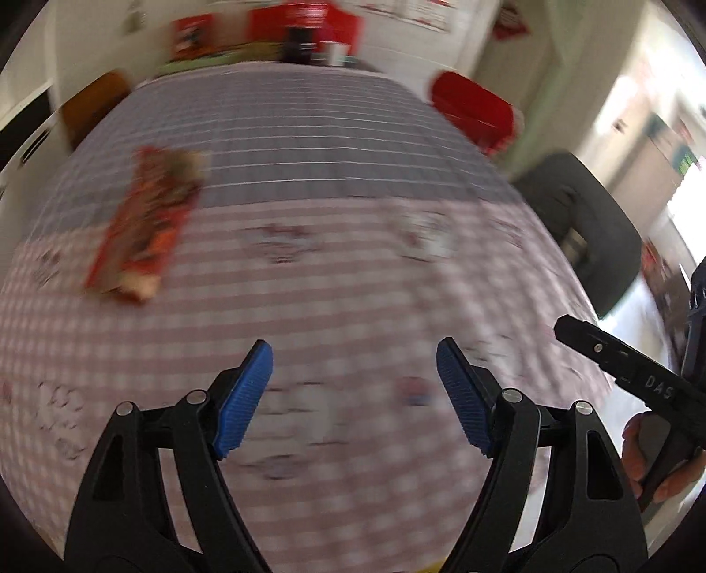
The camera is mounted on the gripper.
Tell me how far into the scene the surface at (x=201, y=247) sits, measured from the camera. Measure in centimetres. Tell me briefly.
21.5 cm from the camera.
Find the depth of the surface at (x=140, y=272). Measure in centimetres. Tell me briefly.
About 17.0 cm.
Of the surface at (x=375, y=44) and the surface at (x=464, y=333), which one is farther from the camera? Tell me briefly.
The surface at (x=375, y=44).
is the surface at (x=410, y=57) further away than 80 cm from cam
yes
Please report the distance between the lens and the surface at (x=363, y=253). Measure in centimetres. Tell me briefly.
25.0 cm or so.
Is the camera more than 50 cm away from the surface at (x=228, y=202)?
no
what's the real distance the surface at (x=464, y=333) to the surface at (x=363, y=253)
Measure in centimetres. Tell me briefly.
About 11.7 cm, straight-line.
